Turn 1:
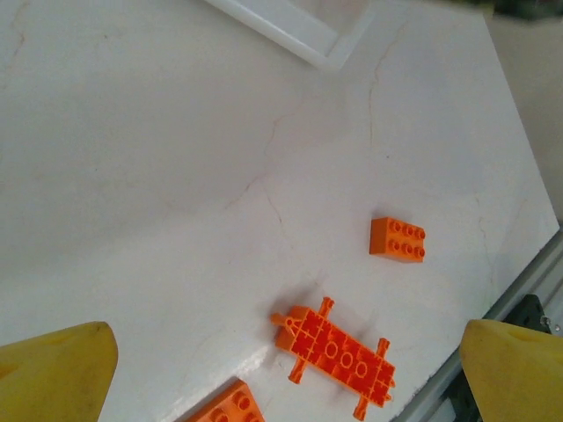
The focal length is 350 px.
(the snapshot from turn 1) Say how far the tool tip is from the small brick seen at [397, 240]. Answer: 8.7 inches
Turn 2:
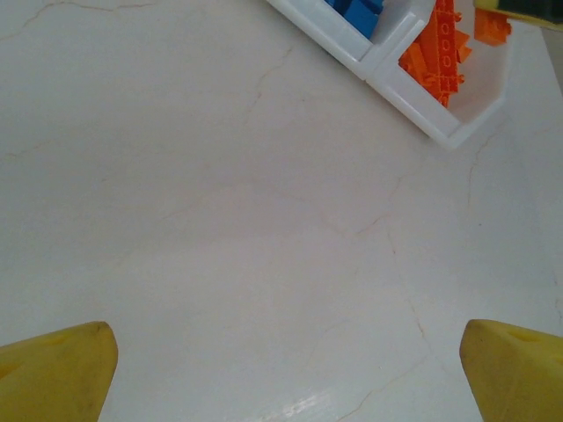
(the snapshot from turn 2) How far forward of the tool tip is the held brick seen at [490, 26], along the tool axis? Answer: 8.9 inches
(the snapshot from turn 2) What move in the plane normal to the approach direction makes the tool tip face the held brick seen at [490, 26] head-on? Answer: Right by 6.1 inches and up by 3.4 inches
